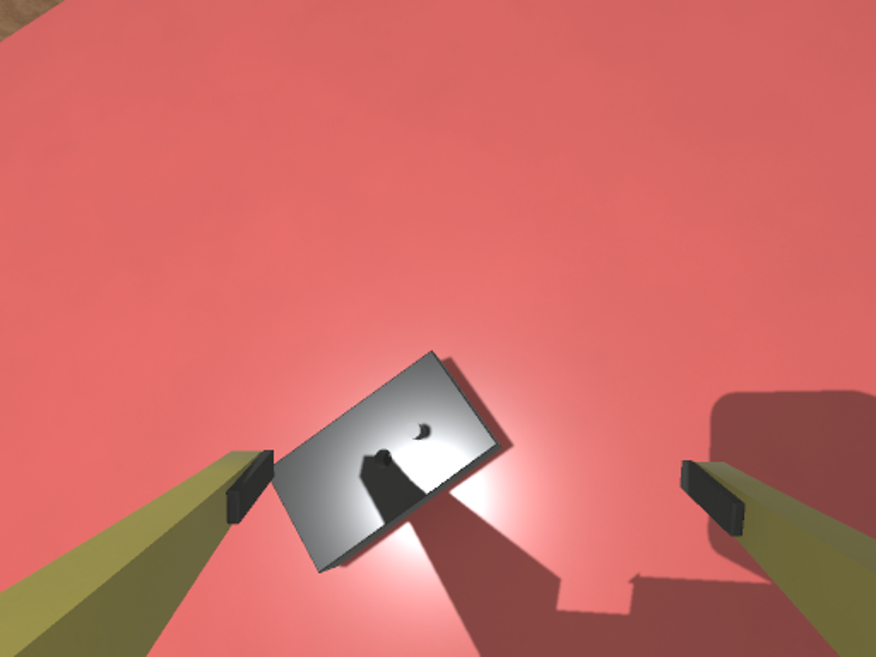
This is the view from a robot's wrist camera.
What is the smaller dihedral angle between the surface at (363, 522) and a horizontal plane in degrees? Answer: 0
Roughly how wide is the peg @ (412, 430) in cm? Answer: 0.5
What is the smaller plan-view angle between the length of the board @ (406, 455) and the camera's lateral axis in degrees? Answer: 34
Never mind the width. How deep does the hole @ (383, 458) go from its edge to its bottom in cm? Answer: 1.0
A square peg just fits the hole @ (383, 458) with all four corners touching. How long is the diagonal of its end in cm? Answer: 0.6
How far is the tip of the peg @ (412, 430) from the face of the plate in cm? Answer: 0.8
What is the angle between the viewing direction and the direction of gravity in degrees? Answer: 20
